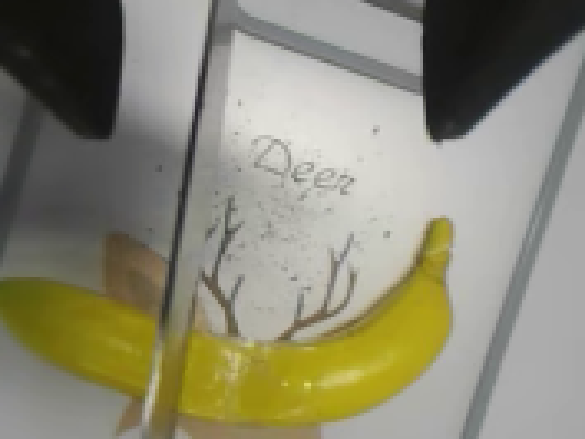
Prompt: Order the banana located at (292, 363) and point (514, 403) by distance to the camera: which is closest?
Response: the banana located at (292, 363)

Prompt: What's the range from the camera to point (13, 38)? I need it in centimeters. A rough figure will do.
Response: 9 centimeters

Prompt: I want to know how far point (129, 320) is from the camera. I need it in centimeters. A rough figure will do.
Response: 29 centimeters

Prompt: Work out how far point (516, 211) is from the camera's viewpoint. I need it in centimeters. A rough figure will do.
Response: 34 centimeters

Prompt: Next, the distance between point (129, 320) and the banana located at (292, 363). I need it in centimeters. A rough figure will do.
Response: 6 centimeters

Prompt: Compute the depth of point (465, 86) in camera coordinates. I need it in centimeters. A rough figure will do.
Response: 10 centimeters

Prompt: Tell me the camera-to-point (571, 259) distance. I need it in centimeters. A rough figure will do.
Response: 35 centimeters

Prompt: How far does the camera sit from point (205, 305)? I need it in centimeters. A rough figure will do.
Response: 32 centimeters

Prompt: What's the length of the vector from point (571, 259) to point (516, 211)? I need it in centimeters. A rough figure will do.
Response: 4 centimeters

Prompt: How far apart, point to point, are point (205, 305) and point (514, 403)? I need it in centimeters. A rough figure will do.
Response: 15 centimeters

